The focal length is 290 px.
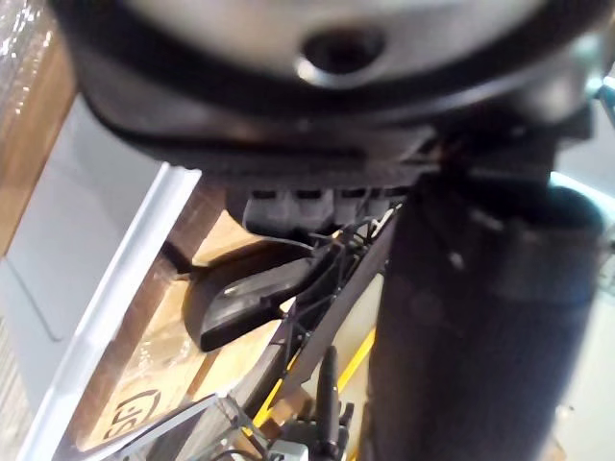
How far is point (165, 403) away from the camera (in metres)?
0.470

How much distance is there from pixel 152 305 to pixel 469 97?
1.249 ft

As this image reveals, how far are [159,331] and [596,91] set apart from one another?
0.430m

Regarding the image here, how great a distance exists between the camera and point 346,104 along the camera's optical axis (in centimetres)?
4.5

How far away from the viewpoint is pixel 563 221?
0.040 meters

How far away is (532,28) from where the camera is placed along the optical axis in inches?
1.38

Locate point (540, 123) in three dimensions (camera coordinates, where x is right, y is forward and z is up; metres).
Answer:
(0.034, 0.044, 0.019)

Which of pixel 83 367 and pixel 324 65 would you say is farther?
pixel 83 367

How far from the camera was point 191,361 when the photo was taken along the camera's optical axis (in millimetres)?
462

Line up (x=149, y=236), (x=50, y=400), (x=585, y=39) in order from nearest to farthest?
1. (x=585, y=39)
2. (x=149, y=236)
3. (x=50, y=400)

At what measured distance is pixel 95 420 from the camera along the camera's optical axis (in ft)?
1.247

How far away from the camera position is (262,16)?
4.1cm

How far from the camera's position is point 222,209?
0.300 meters

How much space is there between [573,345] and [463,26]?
46mm

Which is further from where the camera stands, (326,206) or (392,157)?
(326,206)

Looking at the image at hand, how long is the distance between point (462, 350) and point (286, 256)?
360 millimetres

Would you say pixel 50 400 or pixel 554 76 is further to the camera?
pixel 50 400

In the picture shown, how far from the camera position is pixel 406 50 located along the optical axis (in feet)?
0.128

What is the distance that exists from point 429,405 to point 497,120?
0.172 ft

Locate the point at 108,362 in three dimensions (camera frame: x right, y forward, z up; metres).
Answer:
(-0.274, 0.367, -0.149)

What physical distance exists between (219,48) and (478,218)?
4.7 centimetres

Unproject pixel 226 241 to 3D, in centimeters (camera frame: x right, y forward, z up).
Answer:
(-11.0, 33.4, 0.6)

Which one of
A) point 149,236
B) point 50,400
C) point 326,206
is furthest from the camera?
point 50,400
